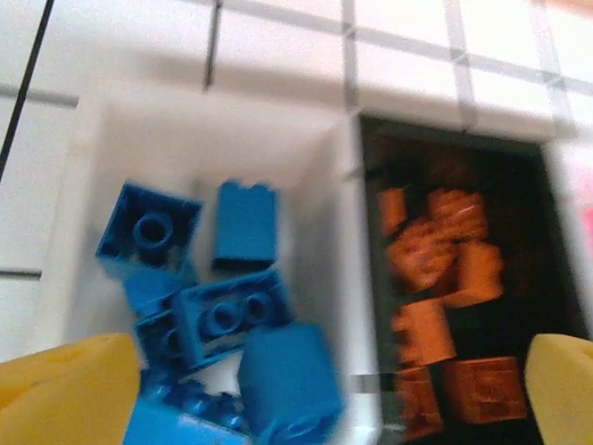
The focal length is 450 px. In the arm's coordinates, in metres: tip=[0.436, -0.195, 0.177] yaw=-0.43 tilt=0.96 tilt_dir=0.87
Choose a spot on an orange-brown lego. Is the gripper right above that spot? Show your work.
Orange-brown lego: at (484, 392)
Spot straight below the gripper: (235, 381)
Offset right in the picture ≈ 0.140 m
Offset up in the picture ≈ -0.002 m
Picture right, in the arm's axes = (cos(yaw), sin(yaw)) = (cos(-0.43), sin(-0.43)) = (0.909, -0.417)
Picture up, in the arm's axes = (-sin(yaw), cos(yaw)) = (0.417, 0.909)
Move = offset right × picture right + offset up × picture up = 0.140 × (0.909, -0.417) + (-0.002) × (0.417, 0.909) = (0.126, -0.060) m
Goal = tip + move = (0.436, -0.195) + (0.126, -0.060) = (0.562, -0.255) m
Length of the move = √(0.126² + (-0.060)²) = 0.140 m
Lined up (within 0.02 m)? 0.140 ≥ 0.02, so no
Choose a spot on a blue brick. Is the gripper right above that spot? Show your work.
Blue brick: at (287, 377)
Spot straight below the gripper: (235, 381)
Offset right in the picture ≈ 0.017 m
Offset up in the picture ≈ 0.001 m
Picture right, in the arm's axes = (cos(yaw), sin(yaw)) = (cos(-0.43), sin(-0.43)) = (0.909, -0.417)
Picture up, in the arm's axes = (-sin(yaw), cos(yaw)) = (0.417, 0.909)
Move = offset right × picture right + offset up × picture up = 0.017 × (0.909, -0.417) + 0.001 × (0.417, 0.909) = (0.016, -0.006) m
Goal = tip + move = (0.436, -0.195) + (0.016, -0.006) = (0.452, -0.201) m
Length of the move = √(0.016² + (-0.006)²) = 0.017 m
Lined up (within 0.02 m)? 0.017 < 0.02, so yes
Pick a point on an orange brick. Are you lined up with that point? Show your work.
Orange brick: at (421, 414)
Spot straight below the gripper: (235, 381)
Offset right in the picture ≈ 0.101 m
Offset up in the picture ≈ -0.013 m
Picture right, in the arm's axes = (cos(yaw), sin(yaw)) = (cos(-0.43), sin(-0.43)) = (0.909, -0.417)
Picture up, in the arm's axes = (-sin(yaw), cos(yaw)) = (0.417, 0.909)
Move = offset right × picture right + offset up × picture up = 0.101 × (0.909, -0.417) + (-0.013) × (0.417, 0.909) = (0.086, -0.054) m
Goal = tip + move = (0.436, -0.195) + (0.086, -0.054) = (0.522, -0.249) m
Length of the move = √(0.086² + (-0.054)²) = 0.102 m
Lined up (within 0.02 m)? 0.102 ≥ 0.02, so no
